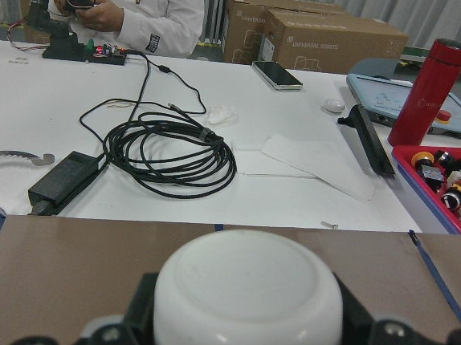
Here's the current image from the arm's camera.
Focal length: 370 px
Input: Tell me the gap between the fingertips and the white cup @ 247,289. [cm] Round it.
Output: 5
